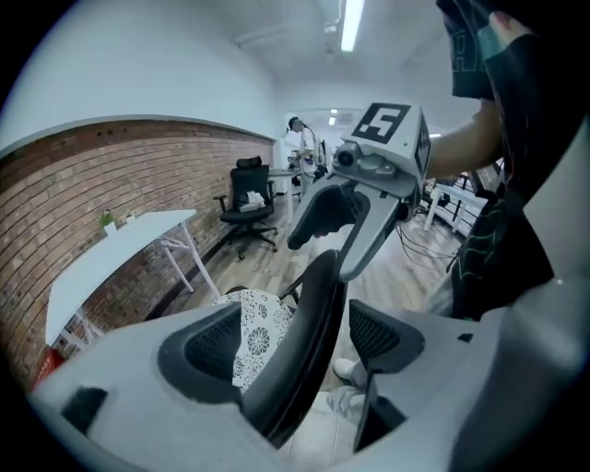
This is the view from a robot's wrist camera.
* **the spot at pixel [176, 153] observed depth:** 0.893 m
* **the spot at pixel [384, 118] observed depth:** 0.106 m
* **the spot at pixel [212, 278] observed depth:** 1.198 m
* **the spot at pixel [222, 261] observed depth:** 1.416 m
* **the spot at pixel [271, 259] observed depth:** 1.436 m
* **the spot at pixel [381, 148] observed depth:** 0.110 m
